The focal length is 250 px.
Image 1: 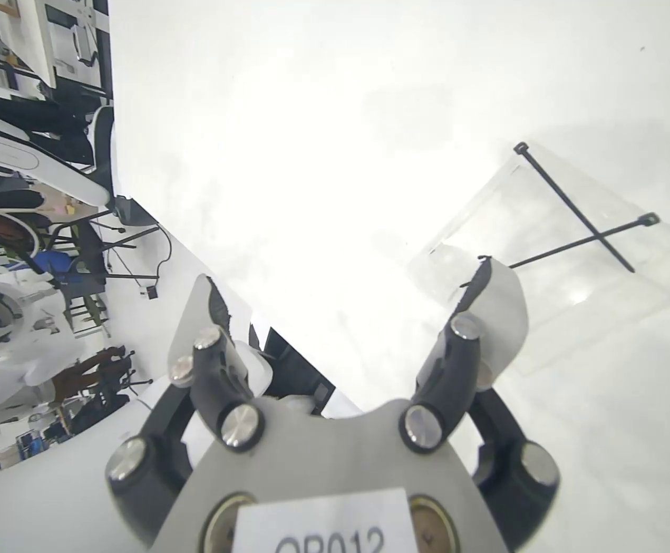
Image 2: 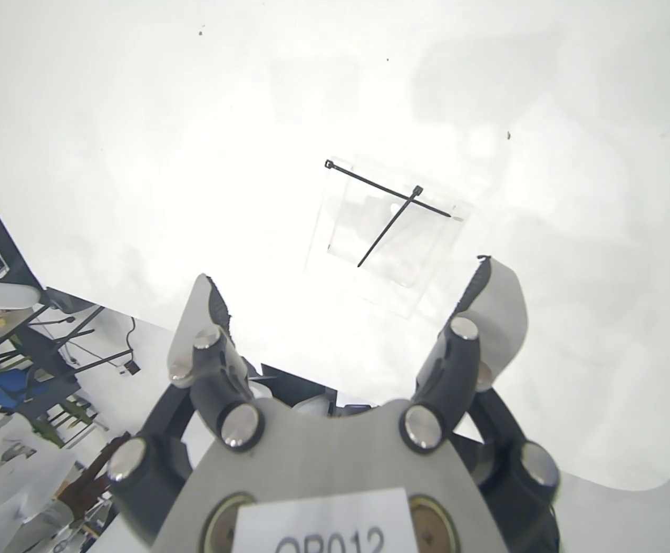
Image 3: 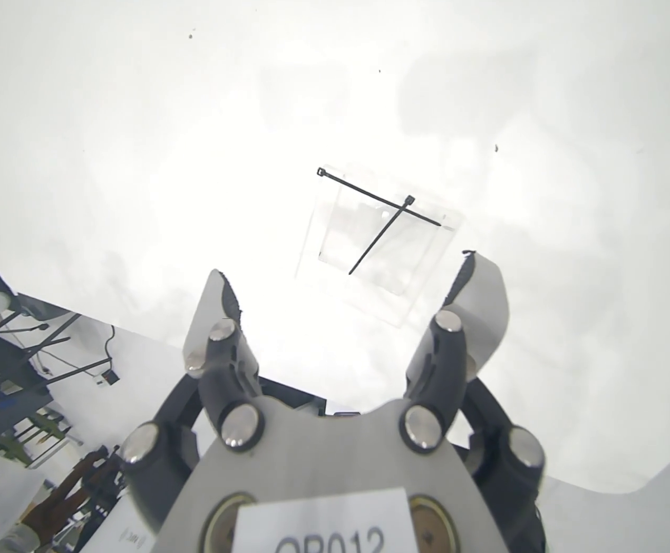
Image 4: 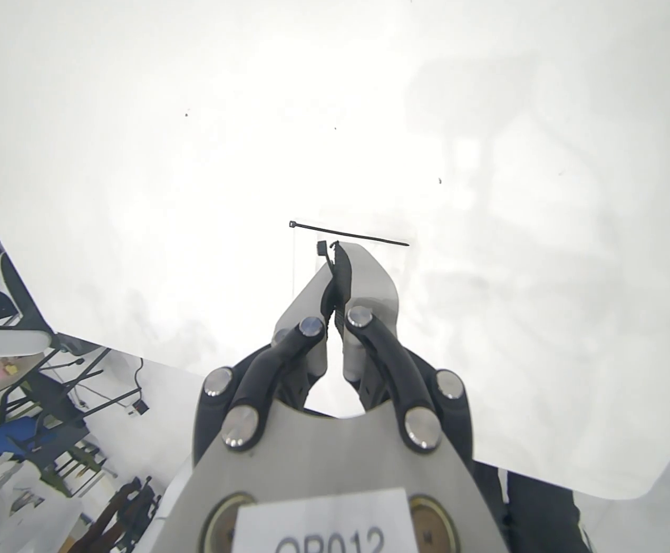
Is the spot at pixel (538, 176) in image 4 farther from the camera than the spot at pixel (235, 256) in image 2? no
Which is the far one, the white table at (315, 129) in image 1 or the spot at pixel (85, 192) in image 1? spot at pixel (85, 192) in image 1
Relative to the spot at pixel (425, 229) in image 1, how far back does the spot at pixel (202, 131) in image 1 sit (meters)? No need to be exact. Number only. 0.13
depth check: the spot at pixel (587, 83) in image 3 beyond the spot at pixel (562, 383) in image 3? no
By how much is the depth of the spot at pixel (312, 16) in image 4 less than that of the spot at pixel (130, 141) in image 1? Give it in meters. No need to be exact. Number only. 0.31
